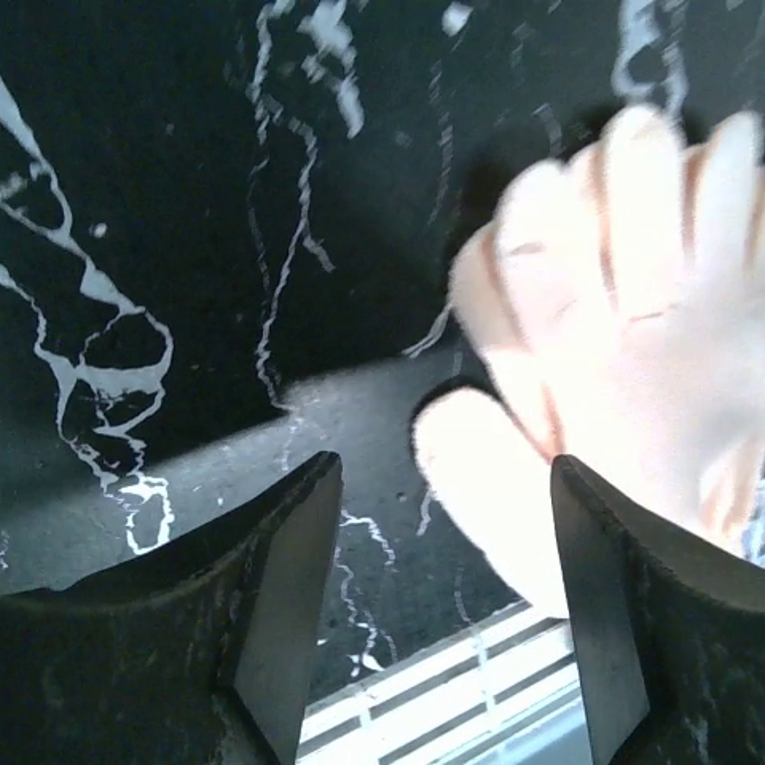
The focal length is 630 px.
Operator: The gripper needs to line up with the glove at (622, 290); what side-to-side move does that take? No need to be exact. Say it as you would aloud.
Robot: Right: fifty-one millimetres.
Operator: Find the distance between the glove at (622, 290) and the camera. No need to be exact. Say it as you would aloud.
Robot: One hundred eighty-three millimetres.
